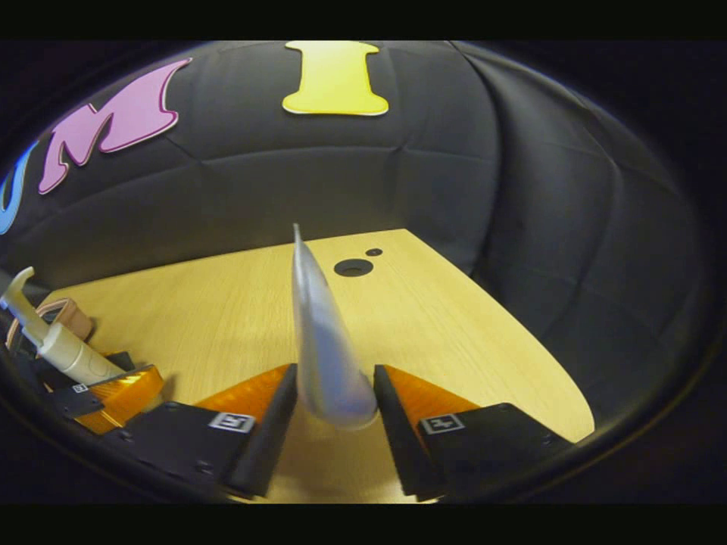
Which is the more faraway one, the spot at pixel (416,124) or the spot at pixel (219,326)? spot at pixel (416,124)
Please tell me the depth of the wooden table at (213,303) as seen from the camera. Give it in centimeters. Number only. 26.8
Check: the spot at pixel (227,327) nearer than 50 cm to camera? Yes
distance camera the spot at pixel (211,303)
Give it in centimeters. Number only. 26.7
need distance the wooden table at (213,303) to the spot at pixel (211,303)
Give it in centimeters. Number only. 0.3
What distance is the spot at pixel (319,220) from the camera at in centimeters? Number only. 40.0
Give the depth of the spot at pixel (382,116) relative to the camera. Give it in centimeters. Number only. 31.0
